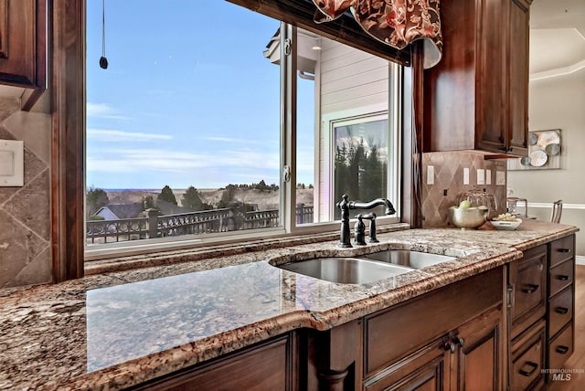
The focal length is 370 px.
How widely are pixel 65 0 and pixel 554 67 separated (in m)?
6.51

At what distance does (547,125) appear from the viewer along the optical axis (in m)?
5.72

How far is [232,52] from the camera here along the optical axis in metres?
1.66

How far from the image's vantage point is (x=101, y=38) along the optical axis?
49.5 inches

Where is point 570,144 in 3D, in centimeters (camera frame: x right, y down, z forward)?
(415, -76, 547)

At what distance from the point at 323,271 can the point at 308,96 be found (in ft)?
3.60

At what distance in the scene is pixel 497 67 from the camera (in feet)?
7.86

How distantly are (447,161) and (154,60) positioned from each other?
205 cm

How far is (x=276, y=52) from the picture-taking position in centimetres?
179

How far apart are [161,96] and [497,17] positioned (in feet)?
7.25

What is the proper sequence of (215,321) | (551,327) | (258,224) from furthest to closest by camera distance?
(551,327) > (258,224) > (215,321)

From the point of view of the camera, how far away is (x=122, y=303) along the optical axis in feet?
2.83

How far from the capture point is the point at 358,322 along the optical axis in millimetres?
920

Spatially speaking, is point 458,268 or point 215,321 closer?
point 215,321

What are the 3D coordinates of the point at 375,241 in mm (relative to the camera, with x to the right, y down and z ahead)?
(407, 227, 1804)

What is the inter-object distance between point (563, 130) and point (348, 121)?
15.4ft

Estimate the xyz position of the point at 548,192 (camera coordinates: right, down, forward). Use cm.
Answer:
(399, -5, 570)

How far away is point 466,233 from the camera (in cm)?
222

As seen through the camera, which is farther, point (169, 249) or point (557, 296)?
point (557, 296)

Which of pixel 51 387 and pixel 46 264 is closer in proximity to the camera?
pixel 51 387

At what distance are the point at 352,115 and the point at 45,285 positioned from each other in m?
2.17

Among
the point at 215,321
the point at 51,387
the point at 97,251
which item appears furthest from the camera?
the point at 97,251

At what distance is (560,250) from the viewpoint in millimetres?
2301
